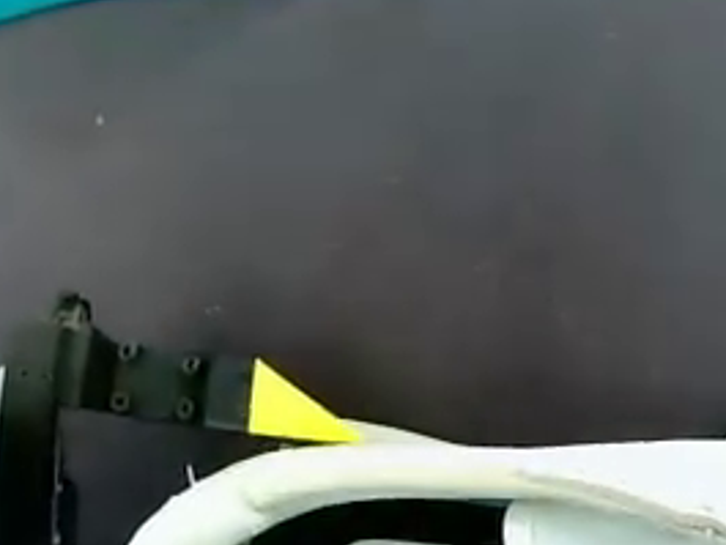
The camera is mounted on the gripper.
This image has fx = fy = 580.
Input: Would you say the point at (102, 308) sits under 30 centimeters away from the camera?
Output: yes
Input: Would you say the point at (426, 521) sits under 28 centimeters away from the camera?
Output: yes
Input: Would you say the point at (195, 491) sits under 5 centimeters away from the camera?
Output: no
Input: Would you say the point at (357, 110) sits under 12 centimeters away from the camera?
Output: no
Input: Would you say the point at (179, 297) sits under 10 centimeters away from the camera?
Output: no
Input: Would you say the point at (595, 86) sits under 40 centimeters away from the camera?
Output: yes
